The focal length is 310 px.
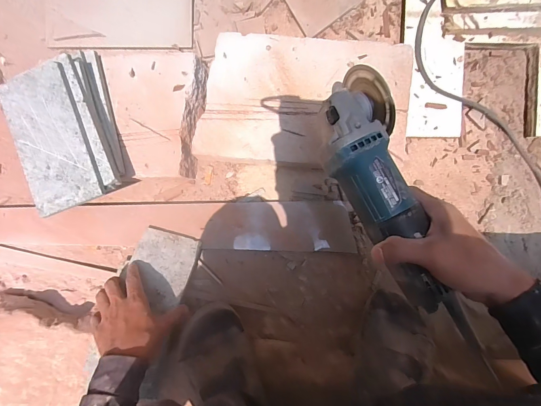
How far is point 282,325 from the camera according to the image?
539 mm

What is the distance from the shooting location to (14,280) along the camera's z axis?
1.871 ft

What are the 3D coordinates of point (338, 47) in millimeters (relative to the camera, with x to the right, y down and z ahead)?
(106, -242, 491)

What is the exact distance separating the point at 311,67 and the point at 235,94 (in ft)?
0.414

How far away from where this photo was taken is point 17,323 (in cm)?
50.0

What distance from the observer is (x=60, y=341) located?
1.617 feet

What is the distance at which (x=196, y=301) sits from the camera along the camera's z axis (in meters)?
0.559

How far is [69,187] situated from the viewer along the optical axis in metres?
0.439

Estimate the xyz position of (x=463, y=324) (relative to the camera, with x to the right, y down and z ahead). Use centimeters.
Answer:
(20.2, 12.8, 33.0)

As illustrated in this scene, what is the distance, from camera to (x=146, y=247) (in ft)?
1.733

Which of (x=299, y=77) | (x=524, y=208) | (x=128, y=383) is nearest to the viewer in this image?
(x=128, y=383)

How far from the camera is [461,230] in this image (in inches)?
11.41

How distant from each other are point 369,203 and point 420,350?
0.260 meters

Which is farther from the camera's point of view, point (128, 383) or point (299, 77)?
point (299, 77)

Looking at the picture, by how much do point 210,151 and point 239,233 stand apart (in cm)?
15.6

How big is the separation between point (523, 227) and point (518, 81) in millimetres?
255

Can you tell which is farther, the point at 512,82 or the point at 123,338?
the point at 512,82

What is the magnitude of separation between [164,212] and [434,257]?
43.2 cm

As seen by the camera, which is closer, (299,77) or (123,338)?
(123,338)

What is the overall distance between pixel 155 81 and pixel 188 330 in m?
0.388

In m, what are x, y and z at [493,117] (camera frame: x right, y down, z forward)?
(0.390, -0.150, 0.551)

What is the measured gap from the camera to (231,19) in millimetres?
568

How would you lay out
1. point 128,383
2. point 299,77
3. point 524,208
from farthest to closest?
point 524,208 > point 299,77 > point 128,383
